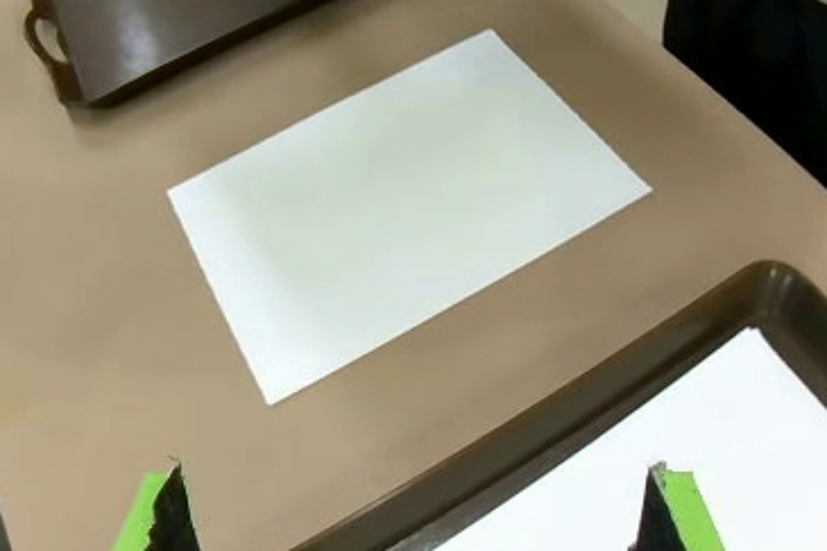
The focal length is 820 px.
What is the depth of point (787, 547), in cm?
39.5
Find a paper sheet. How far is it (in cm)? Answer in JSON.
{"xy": [427, 187], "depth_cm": 57.9}
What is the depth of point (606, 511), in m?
0.43
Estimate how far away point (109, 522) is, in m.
0.47
